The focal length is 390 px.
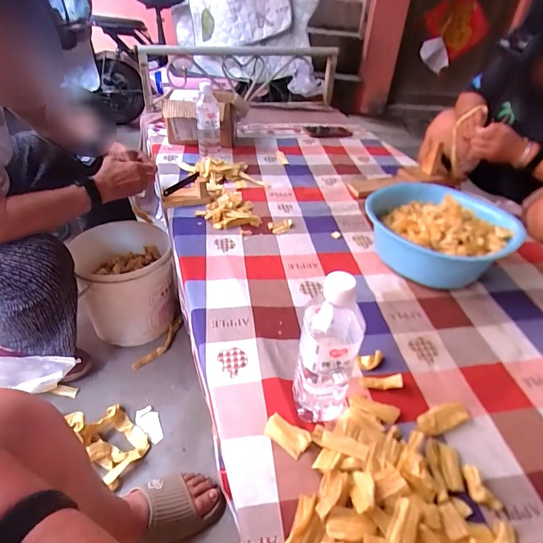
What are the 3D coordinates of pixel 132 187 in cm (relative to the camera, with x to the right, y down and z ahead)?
(-30.1, -18.3, 85.2)

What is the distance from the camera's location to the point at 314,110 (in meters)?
1.447

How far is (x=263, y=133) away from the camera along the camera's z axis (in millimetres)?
1290

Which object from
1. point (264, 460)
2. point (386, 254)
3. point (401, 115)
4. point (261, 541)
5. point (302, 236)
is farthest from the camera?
point (401, 115)

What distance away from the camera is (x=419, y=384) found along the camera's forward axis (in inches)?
21.99

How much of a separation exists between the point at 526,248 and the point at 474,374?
1.369 feet

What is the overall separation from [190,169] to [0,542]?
955 millimetres

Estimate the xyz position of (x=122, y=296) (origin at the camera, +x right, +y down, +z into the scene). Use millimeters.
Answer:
(-363, 61, 955)

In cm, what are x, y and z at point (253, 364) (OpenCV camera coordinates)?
(-2.5, 13.2, 55.4)

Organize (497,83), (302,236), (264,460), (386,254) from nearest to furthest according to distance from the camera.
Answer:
1. (264,460)
2. (386,254)
3. (302,236)
4. (497,83)

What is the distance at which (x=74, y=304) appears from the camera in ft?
2.660

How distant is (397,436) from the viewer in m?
0.484

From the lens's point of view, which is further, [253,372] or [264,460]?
[253,372]

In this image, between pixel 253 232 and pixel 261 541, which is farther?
pixel 253 232

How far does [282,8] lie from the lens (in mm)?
1600

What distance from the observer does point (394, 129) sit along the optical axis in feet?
7.064

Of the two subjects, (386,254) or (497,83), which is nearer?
(386,254)

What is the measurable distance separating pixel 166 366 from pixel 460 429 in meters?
0.715

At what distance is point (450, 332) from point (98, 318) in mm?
824

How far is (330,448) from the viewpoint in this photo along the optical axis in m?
0.463

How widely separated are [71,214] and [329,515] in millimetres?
670

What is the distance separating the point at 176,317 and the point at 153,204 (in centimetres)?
59.8

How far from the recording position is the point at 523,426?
50.3cm
